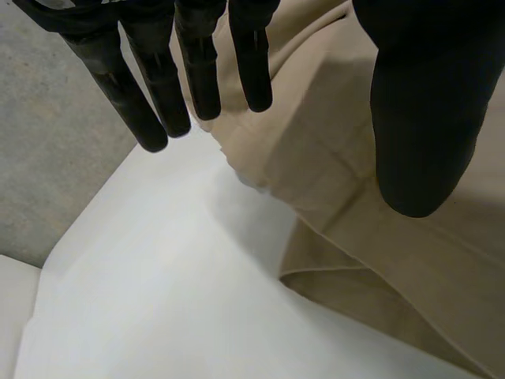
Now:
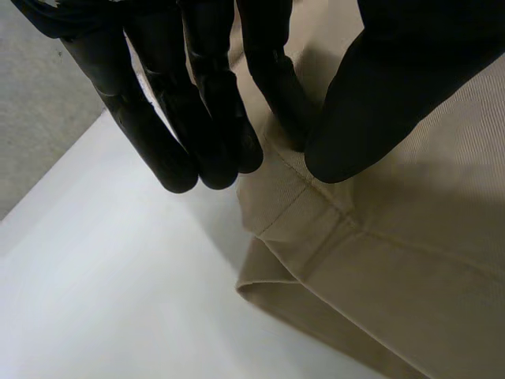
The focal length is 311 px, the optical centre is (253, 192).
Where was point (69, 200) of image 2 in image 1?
[126, 211]
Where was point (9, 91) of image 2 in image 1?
[70, 119]
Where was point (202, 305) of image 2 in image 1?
[250, 293]
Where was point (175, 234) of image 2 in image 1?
[223, 237]
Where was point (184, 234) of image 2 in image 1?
[231, 237]
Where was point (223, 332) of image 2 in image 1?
[269, 313]
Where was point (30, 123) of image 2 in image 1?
[87, 145]
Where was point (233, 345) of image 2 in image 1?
[278, 322]
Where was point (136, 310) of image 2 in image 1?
[196, 300]
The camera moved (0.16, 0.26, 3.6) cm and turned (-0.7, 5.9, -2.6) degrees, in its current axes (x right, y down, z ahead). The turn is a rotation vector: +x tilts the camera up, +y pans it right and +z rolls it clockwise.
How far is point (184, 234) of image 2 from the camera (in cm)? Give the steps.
In image 1: (231, 237)
Lens distortion: small
With the camera's turn undone = (231, 237) rotated by (0.7, -5.9, 2.6) degrees = (197, 232)
Parallax in x = 197 - 184 = 13 px
Pixels from centre = 197 - 253 = -56 px
Depth = (focal length * move right - pixels from centre * move ahead) / parallax = (311 * 0.16 - (-56) * 3.6) / 13 = (49.76 - (-201.6)) / 13 = 251.36 / 13 = 19.3 cm
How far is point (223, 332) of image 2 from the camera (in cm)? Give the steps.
In image 1: (269, 313)
Lens distortion: small
With the camera's turn undone = (269, 313) rotated by (0.7, -5.9, 2.6) degrees = (232, 309)
Parallax in y = 309 - 332 = -23 px
Pixels from centre = 309 - 192 = 117 px
Depth = (focal length * move down - pixels from centre * move ahead) / parallax = (311 * 0.26 - 117 * 3.6) / (-23) = (80.86 - 421.2) / (-23) = -340.34 / (-23) = 14.8 cm
